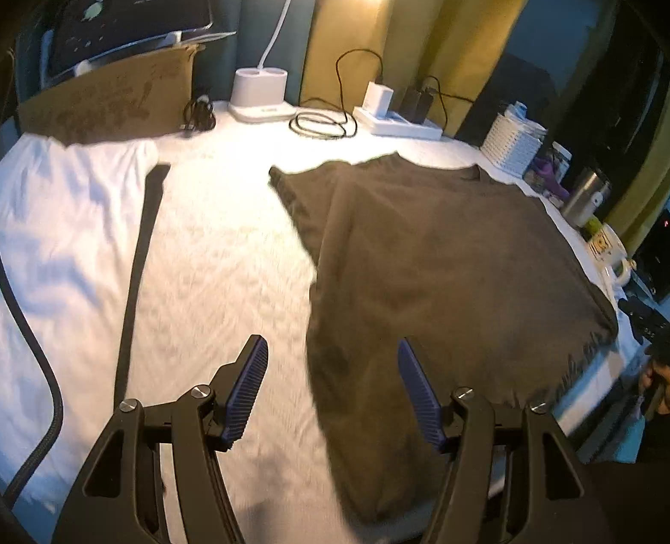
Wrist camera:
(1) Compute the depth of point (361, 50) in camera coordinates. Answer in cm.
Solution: Approximately 32.0 cm.
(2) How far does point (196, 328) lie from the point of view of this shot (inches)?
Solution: Approximately 6.2 in.
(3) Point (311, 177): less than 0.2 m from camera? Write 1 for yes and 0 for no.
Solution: 0
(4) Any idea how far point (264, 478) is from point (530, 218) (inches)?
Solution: Approximately 18.9 in.
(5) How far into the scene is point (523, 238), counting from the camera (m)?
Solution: Approximately 0.312 m.
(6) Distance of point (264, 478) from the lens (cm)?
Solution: Approximately 11.3 cm.
